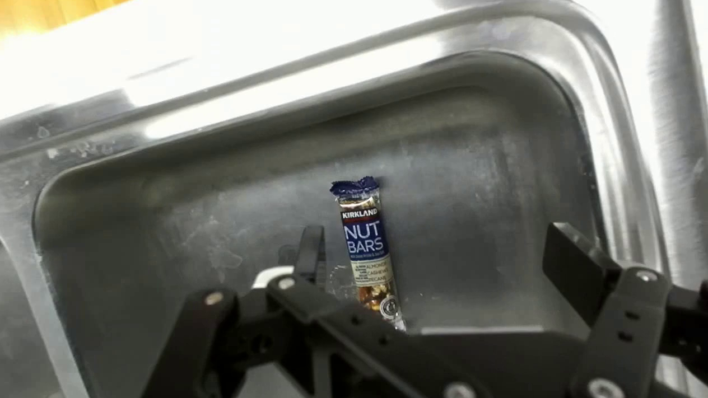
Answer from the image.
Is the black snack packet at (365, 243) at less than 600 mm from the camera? yes
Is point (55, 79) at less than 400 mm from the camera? yes
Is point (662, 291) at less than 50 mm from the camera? no
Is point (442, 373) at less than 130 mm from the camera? yes
